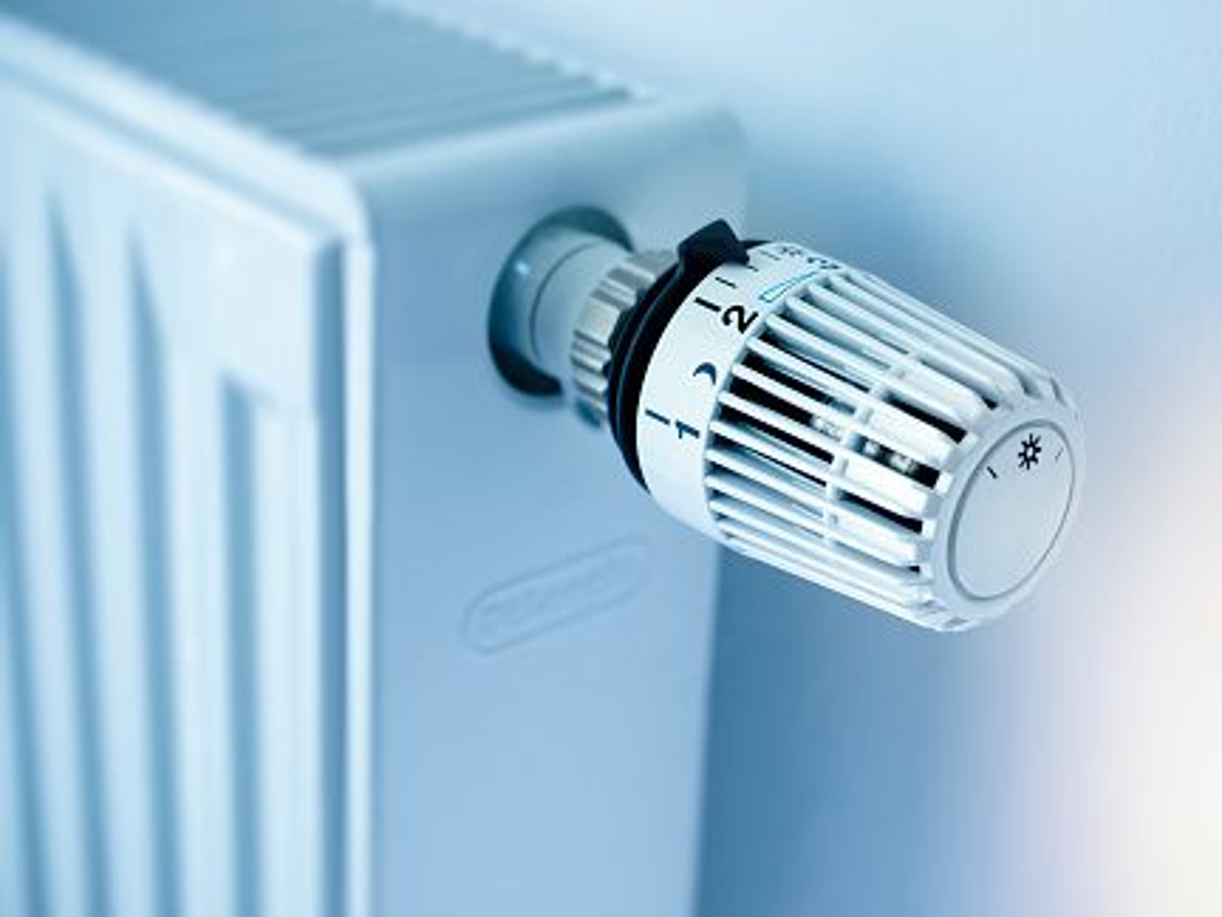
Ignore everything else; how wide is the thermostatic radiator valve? It's about 4.9 centimeters across.
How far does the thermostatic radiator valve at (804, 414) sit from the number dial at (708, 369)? Looks like 1.9 centimeters.
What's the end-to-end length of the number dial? I'd guess 4.6 centimeters.
